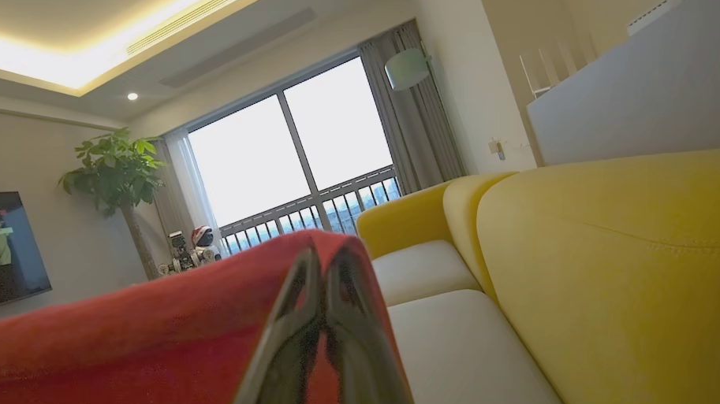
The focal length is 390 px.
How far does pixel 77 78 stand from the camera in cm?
308.2

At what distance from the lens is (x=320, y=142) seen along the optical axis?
3848 mm

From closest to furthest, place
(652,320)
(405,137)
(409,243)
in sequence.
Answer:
(652,320) < (409,243) < (405,137)

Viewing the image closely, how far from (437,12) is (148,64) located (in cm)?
225.7

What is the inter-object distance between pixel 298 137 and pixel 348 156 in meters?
0.54

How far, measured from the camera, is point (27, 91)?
266.8cm

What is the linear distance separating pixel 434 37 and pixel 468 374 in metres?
2.55

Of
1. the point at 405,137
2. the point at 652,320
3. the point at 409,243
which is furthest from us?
the point at 405,137

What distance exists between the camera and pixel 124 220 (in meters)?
3.33

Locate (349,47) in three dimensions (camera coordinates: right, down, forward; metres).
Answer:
(-0.097, -1.370, 3.559)

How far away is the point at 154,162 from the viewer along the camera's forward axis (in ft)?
10.80

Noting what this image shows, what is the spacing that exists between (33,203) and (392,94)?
114.85 inches

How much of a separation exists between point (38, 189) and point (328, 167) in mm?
2398

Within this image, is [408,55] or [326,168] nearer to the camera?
[408,55]

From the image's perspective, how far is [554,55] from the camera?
1.48 metres

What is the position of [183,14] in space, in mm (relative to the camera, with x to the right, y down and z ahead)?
(-1352, -1443, 2937)

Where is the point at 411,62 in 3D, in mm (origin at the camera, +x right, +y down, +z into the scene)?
(361, -999, 2919)

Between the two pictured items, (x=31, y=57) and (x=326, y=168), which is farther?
(x=326, y=168)

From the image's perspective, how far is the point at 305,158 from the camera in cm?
386.3

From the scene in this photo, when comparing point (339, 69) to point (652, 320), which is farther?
point (339, 69)

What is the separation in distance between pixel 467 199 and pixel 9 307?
2.65m

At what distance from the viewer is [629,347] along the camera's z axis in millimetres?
420

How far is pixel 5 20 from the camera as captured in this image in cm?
227.5
